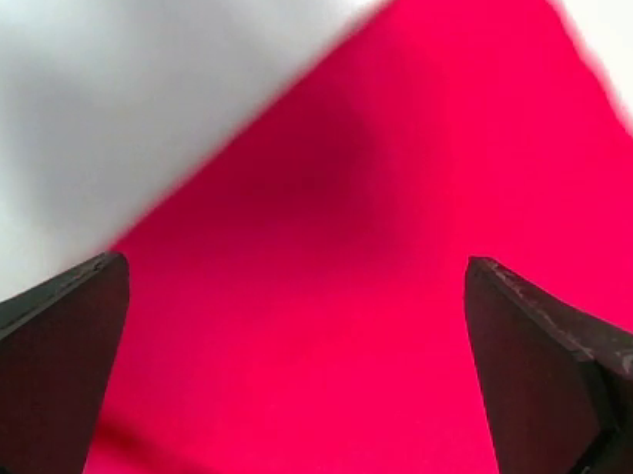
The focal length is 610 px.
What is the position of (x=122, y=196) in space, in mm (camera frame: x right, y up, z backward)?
(-67, 14, -208)

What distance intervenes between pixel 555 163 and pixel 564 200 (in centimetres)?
1.6

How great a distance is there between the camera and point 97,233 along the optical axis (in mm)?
216

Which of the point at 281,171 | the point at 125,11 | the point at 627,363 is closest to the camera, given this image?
the point at 627,363

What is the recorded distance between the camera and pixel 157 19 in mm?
177

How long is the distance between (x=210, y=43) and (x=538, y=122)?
0.359 ft

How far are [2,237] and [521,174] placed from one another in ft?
0.607

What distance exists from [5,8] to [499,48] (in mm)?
150

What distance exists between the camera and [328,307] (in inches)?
9.04

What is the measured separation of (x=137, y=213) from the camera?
0.212 meters

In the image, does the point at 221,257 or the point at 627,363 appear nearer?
the point at 627,363

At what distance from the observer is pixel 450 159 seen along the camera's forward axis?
0.670 feet

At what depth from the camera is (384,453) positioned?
0.267 m

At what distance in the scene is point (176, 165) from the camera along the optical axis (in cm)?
20.3

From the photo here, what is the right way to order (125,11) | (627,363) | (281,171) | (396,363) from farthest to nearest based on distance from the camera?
(396,363) → (281,171) → (125,11) → (627,363)

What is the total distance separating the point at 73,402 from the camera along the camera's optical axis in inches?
4.74

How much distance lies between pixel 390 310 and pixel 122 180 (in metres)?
0.109

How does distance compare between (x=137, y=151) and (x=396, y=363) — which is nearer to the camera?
(x=137, y=151)

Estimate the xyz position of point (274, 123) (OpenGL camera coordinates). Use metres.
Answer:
(-0.014, 0.037, -0.196)

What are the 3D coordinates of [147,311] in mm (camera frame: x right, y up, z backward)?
(-64, -28, -229)

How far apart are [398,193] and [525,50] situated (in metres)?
0.062

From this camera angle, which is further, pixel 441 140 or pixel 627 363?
pixel 441 140

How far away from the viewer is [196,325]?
0.233 meters
